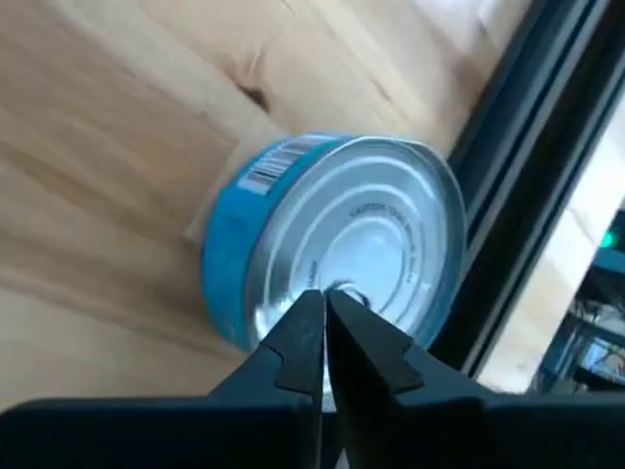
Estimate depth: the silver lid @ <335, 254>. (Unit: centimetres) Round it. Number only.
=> 13
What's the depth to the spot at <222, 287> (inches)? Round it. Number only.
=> 5
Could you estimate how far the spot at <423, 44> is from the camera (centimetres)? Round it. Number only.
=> 18
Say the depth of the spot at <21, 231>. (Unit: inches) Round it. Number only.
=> 4
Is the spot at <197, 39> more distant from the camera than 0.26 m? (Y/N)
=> N
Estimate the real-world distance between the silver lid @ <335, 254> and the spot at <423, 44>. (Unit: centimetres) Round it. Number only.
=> 10
